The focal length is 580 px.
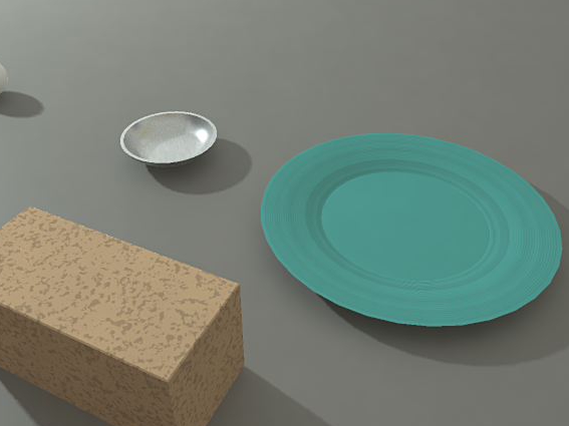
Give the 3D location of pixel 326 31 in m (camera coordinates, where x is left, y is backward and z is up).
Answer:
(-0.057, -0.777, 0.246)

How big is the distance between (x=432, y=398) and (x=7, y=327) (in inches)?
9.77

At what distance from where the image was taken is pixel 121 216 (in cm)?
47.8

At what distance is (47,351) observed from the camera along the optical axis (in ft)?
1.031

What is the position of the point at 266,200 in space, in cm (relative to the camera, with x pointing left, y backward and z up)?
(1.5, -47.2, 1.0)

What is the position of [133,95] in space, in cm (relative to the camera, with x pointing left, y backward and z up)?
(16.7, -63.6, 13.1)

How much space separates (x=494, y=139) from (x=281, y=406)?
35.9 centimetres

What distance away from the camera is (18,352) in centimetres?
33.5

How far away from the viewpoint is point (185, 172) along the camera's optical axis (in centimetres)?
52.5

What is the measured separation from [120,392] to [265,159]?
28.7 centimetres

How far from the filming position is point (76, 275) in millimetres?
323

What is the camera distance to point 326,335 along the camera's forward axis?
386 millimetres

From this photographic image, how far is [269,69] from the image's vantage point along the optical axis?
0.687 meters

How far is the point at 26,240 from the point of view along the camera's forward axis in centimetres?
34.4

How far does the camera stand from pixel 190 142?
556 millimetres
